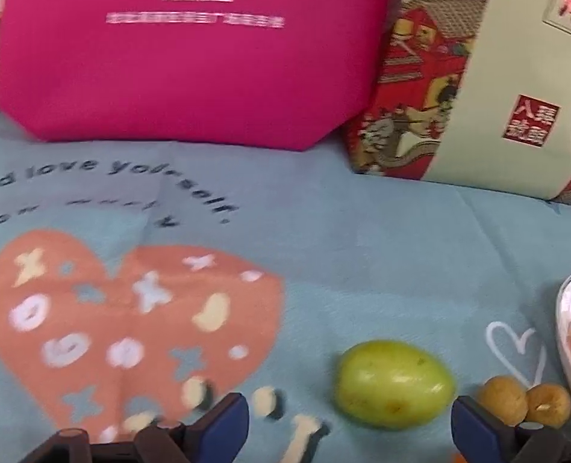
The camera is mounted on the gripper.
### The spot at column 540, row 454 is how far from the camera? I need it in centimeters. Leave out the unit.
6.9

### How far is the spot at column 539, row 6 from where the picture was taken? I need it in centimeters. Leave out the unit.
25.3

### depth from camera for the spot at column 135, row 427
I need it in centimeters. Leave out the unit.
15.1

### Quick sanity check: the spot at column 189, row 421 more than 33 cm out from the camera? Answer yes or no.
no

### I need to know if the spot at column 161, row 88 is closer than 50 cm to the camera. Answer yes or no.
yes

